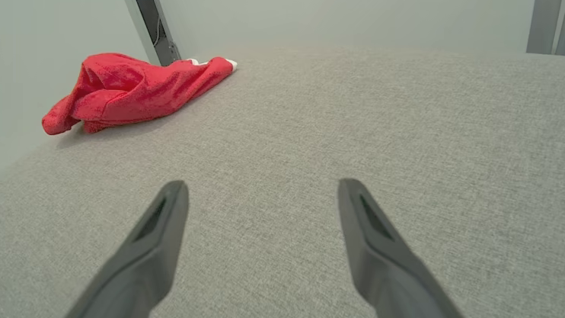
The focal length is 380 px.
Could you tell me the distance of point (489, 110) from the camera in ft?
1.025

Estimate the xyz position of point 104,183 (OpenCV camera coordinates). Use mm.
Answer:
(-171, 24, 351)

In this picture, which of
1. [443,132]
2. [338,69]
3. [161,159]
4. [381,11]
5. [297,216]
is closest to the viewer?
[297,216]

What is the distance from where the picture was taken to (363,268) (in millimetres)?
88

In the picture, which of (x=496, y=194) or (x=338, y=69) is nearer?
(x=496, y=194)

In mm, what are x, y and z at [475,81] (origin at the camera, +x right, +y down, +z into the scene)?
(177, -71, 361)

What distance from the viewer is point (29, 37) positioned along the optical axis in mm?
776

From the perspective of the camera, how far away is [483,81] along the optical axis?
0.356 m

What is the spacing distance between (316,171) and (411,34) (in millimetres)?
596

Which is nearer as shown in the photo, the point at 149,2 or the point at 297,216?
the point at 297,216

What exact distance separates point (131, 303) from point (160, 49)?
1.351 metres

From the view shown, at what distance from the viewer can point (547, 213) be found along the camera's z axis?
223 millimetres

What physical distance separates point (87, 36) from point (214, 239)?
2.686 ft

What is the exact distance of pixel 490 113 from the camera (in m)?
0.310

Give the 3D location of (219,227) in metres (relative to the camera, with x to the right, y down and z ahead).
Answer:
(-0.045, 0.050, 0.269)

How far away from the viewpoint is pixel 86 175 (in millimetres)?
369

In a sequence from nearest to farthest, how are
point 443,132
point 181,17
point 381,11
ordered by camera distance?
point 443,132
point 381,11
point 181,17

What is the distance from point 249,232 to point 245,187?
46 mm

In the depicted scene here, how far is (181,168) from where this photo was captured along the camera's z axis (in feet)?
1.107

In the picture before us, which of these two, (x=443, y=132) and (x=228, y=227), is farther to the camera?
(x=443, y=132)

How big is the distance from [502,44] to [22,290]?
78.5 cm

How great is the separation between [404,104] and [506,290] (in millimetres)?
188

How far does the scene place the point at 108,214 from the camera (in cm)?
31.3
